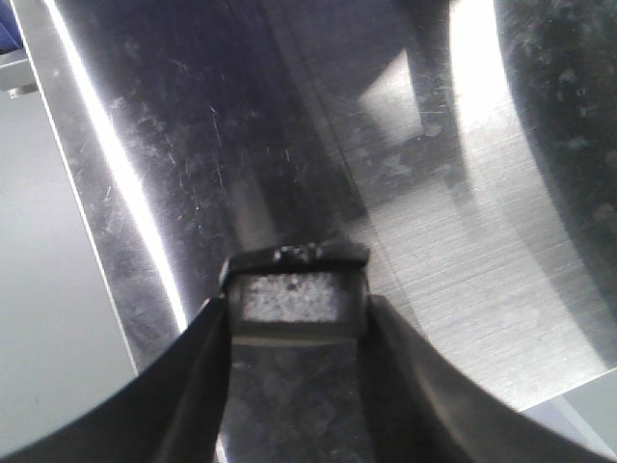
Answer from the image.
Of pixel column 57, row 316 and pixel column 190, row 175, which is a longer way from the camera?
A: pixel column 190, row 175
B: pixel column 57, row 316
B

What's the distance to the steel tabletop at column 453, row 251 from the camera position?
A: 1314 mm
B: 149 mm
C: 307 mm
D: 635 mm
C

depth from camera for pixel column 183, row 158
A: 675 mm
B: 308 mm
B

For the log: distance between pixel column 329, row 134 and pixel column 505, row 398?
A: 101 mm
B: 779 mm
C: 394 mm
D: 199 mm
D

